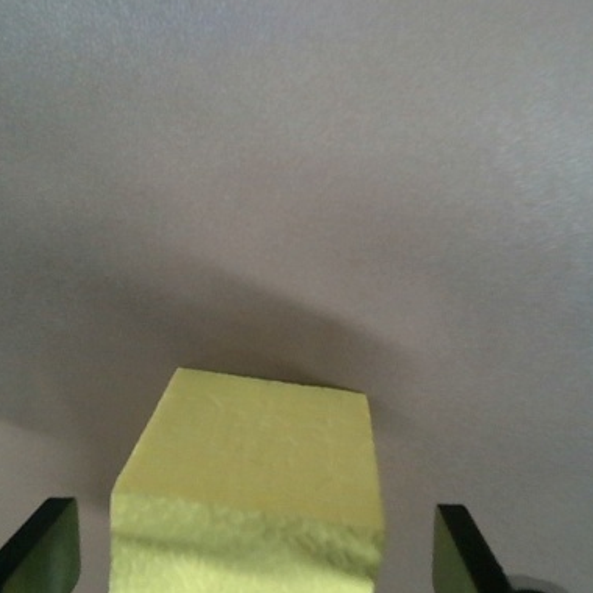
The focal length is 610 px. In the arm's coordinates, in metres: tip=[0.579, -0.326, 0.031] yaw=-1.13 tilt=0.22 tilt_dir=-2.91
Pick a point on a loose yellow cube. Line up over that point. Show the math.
Loose yellow cube: pixel (252, 456)
Where the gripper would land: (257, 535)
Offset right in the image ≈ 0.000 m
Offset up in the image ≈ 0.029 m
Image right, in the arm's axes = (cos(yaw), sin(yaw)) = (cos(-1.13), sin(-1.13)) = (0.427, -0.904)
Image up, in the arm's axes = (-sin(yaw), cos(yaw)) = (0.904, 0.427)
Move = offset right × image right + offset up × image up = 0.000 × (0.427, -0.904) + 0.029 × (0.904, 0.427) = (0.026, 0.012) m
Target = tip + move = (0.579, -0.326) + (0.026, 0.012) = (0.605, -0.314) m
Length of the move = √(0.026² + 0.012²) = 0.029 m
Lined up before moving (within 0.02 m)? 0.029 ≥ 0.02, so no
